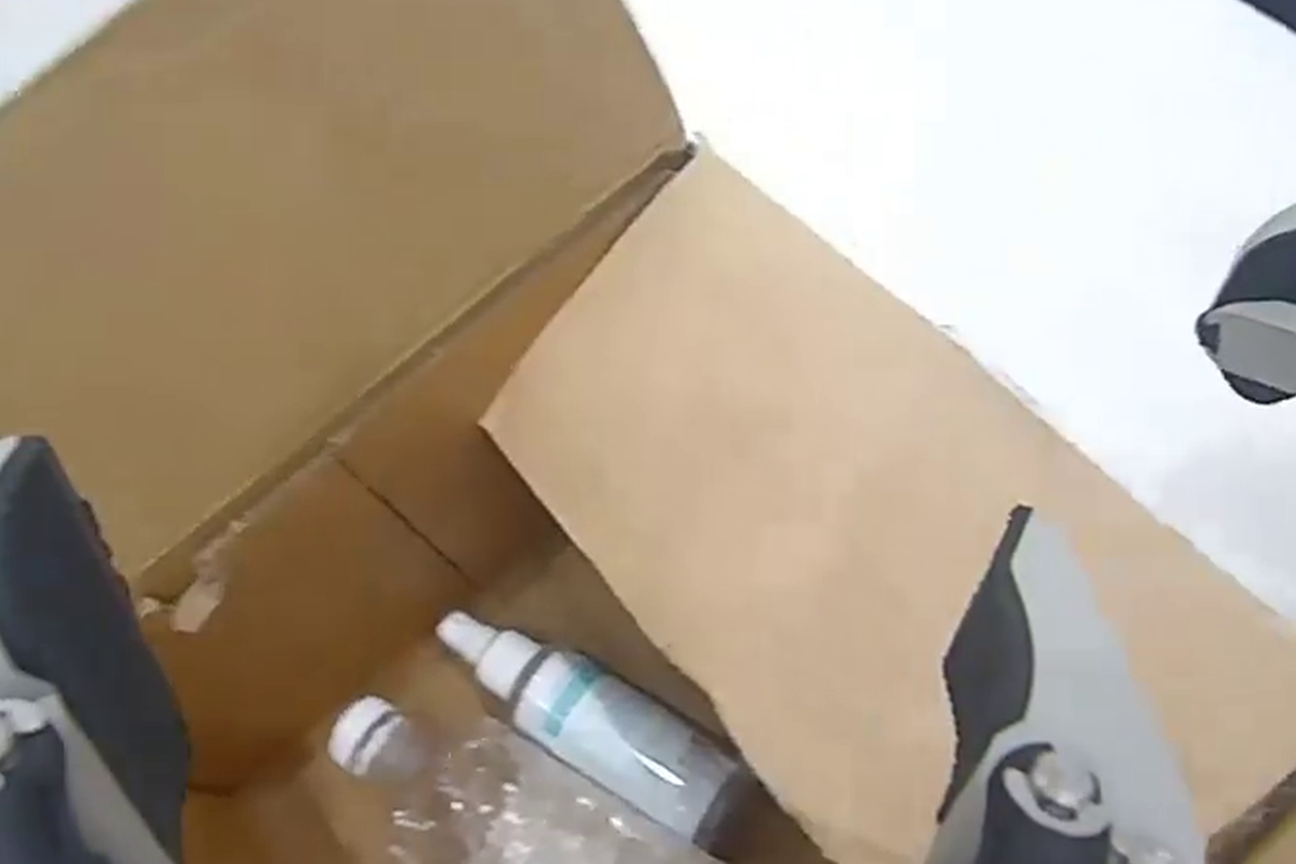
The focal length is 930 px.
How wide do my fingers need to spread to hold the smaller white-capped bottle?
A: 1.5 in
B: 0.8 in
A
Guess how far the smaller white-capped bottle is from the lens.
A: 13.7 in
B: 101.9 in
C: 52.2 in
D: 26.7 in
A
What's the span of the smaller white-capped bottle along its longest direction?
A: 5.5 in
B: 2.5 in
A
